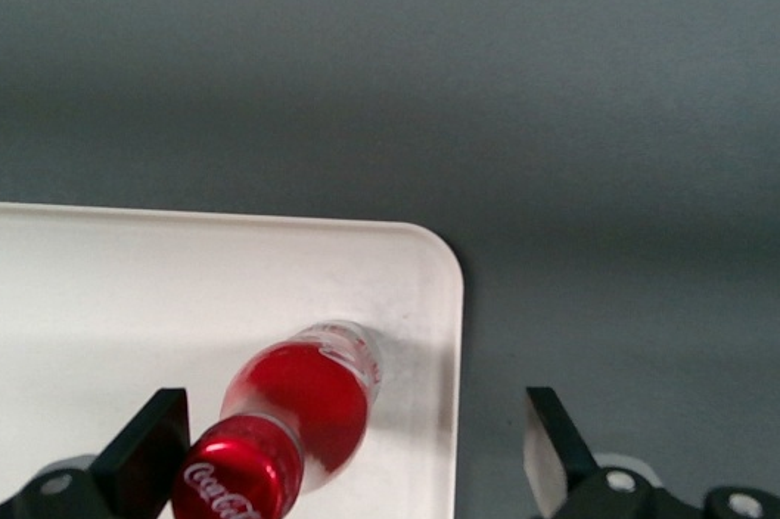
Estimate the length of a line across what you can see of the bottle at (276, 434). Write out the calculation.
Real size ~ 4.4 cm
Edge pixels: (229, 387), (325, 483)
Size in pixels = sqrt((325 - 229)**2 + (483 - 387)**2) = 136 px
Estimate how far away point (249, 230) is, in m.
0.33
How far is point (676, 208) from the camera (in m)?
0.32
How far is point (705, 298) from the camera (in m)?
0.31
